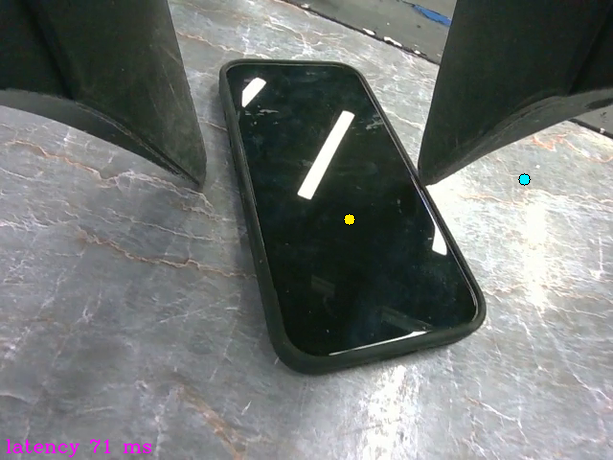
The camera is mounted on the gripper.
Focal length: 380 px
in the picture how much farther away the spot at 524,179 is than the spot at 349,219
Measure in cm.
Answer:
Roughly 5.1 centimeters.
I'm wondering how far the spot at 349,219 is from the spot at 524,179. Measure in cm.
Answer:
Roughly 11.2 centimeters.
